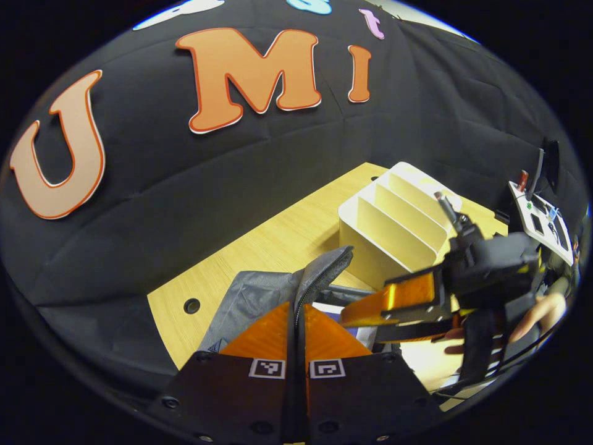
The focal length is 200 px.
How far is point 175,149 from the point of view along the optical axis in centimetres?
32.7

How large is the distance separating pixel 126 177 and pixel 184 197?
160 mm

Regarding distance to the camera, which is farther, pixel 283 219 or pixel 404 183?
pixel 283 219

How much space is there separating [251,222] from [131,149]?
0.449 metres

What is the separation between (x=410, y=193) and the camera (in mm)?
504

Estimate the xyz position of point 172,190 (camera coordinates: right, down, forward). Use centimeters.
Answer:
(-28.0, -8.4, 38.0)

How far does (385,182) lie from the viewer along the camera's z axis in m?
0.527

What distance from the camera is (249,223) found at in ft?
2.073

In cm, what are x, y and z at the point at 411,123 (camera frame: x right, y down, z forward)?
(63.4, -61.5, 82.0)

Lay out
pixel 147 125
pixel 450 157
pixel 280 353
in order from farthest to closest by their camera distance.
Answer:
pixel 450 157, pixel 147 125, pixel 280 353

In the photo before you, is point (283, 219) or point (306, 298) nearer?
point (306, 298)

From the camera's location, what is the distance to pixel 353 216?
461 mm

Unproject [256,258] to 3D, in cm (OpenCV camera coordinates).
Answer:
(-12.0, 12.1, 57.6)

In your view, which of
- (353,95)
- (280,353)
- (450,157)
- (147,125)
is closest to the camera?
(280,353)

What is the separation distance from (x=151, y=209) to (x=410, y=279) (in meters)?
0.492

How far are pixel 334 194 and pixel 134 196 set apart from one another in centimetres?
67.1

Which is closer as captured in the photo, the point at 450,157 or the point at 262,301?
the point at 262,301

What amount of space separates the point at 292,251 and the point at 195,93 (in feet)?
1.743

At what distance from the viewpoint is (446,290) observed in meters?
0.106

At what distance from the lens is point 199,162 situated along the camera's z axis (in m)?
0.388

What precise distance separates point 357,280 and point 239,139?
49.8cm

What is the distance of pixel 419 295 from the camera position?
117 mm

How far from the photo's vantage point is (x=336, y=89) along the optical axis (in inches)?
19.89
